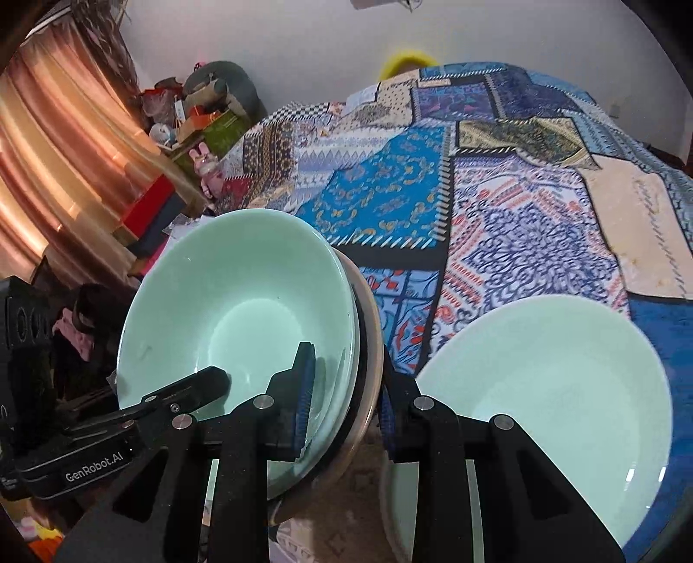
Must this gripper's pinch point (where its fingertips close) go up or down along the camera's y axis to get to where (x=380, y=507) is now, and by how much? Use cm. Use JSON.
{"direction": "down", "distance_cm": 9.7}

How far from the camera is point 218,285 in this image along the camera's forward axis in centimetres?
16.1

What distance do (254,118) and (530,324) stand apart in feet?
5.523

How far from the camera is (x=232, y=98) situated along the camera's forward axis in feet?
3.812

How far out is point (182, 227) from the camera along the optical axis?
2.308 feet

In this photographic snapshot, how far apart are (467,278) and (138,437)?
22.5 cm

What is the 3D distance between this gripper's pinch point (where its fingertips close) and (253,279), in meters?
0.074

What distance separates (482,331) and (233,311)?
154 millimetres

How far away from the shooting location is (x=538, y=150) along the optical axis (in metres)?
0.275

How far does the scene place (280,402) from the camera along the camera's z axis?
79mm

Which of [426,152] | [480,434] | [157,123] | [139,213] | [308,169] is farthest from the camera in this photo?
[157,123]

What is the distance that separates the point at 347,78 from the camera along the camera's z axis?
1134 millimetres

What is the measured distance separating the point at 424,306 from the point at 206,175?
3.066 feet

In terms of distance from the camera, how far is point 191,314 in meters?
0.158

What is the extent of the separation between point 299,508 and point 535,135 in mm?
529

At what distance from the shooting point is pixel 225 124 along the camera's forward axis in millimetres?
1193

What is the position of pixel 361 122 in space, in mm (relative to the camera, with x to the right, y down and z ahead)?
(56, -404, 567)

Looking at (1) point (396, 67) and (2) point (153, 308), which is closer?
(2) point (153, 308)

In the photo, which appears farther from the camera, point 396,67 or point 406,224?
point 396,67

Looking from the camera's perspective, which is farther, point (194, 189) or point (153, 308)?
point (194, 189)

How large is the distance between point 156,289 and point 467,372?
0.195m

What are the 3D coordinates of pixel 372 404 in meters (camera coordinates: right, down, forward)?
(0.011, 0.039, 0.083)

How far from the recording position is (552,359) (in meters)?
0.120

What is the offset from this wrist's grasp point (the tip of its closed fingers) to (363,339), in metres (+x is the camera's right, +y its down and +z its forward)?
(0.008, -0.017, -0.032)

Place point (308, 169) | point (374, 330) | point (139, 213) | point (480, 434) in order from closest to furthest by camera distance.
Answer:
point (480, 434) < point (374, 330) < point (308, 169) < point (139, 213)

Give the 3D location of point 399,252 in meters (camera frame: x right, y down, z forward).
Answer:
(0.057, -0.033, 0.246)

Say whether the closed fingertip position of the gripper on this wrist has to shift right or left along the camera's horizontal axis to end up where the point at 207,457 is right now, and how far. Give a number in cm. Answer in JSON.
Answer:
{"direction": "left", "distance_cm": 4.1}
